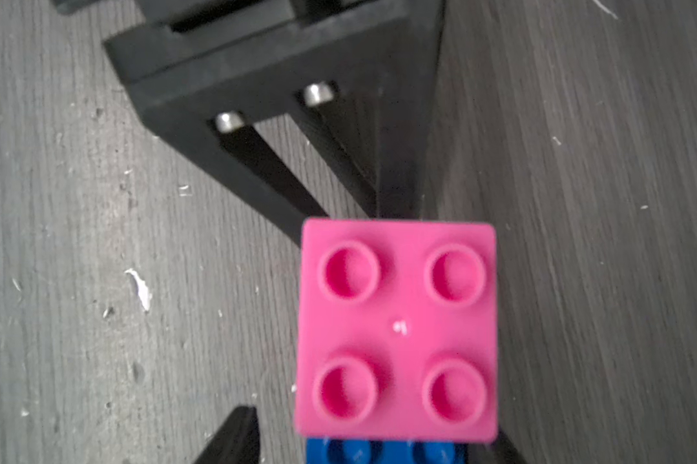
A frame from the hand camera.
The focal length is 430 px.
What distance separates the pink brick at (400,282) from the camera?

70 millimeters

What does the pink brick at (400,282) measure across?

32 millimeters

